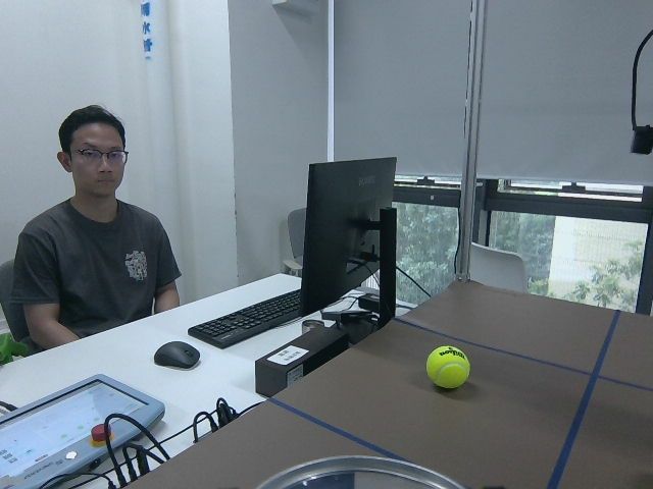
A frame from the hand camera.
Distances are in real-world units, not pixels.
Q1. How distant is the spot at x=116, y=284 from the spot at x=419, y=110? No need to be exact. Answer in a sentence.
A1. A string stretched from the spot at x=419, y=110 to the spot at x=116, y=284 would measure 1.7 meters.

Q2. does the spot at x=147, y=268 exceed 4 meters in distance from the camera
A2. no

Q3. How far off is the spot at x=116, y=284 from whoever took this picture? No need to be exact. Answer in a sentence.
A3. From the lens, the spot at x=116, y=284 is about 1.5 meters away.

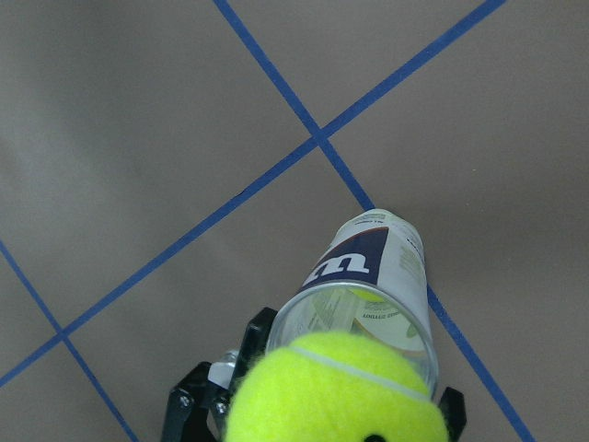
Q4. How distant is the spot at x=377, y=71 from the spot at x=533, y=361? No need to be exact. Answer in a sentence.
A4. A string stretched from the spot at x=533, y=361 to the spot at x=377, y=71 would measure 0.3 meters.

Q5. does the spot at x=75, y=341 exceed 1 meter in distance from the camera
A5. no

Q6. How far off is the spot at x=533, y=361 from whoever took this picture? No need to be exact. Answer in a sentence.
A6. From the lens, the spot at x=533, y=361 is about 0.4 meters away.

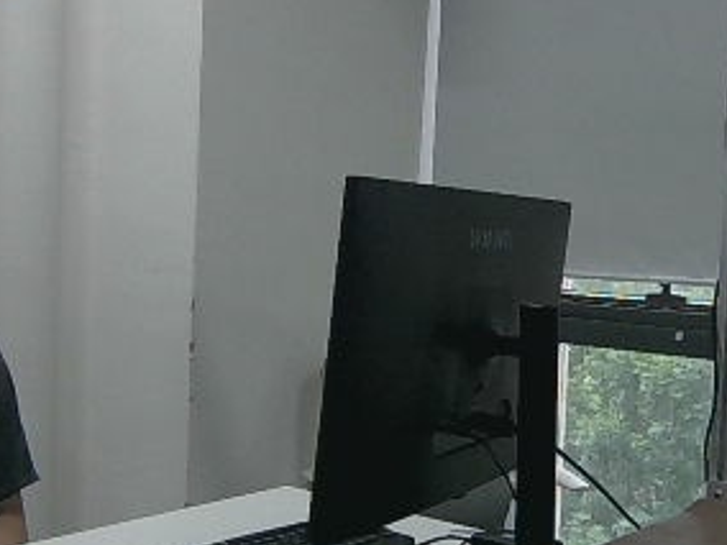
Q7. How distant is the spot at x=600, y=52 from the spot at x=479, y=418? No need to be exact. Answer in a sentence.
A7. A string stretched from the spot at x=479, y=418 to the spot at x=600, y=52 would measure 1.6 meters.

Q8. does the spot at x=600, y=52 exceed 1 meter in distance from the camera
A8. yes

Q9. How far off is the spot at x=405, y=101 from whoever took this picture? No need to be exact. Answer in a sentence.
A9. From the lens, the spot at x=405, y=101 is about 2.8 meters away.

